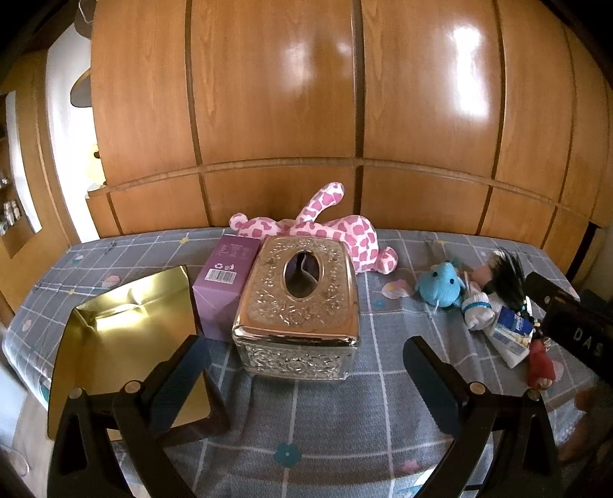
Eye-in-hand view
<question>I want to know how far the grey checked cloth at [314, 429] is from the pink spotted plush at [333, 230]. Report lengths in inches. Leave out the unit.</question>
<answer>10.3</answer>
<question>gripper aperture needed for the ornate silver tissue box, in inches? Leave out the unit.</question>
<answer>4.7</answer>
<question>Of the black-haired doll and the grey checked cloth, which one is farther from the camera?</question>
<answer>black-haired doll</answer>
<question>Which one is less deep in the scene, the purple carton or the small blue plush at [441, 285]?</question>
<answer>purple carton</answer>
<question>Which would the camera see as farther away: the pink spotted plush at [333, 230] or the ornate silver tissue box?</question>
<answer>pink spotted plush</answer>
